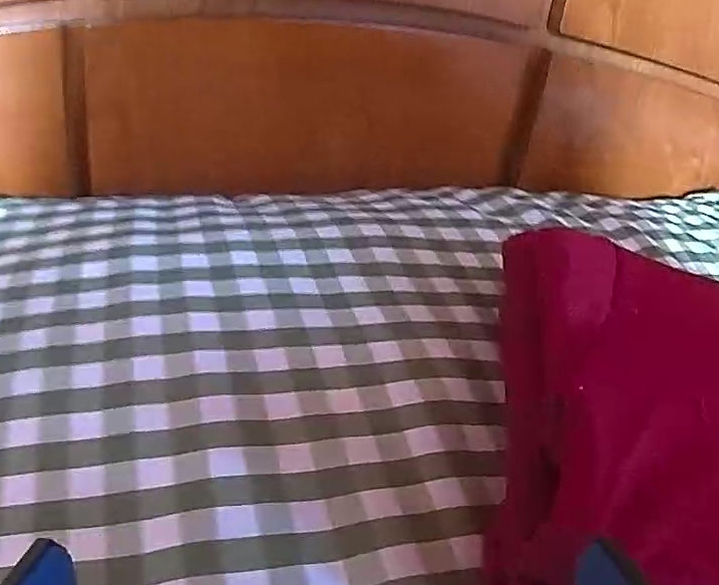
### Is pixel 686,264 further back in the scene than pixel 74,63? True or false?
True

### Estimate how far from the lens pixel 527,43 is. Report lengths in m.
0.514 m

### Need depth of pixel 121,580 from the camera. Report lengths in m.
0.190 m

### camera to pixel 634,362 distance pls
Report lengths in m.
0.249 m

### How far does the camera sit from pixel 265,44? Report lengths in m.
0.455 m

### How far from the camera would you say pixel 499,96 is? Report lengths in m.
0.537 m

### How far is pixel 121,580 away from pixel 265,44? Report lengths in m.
0.396 m

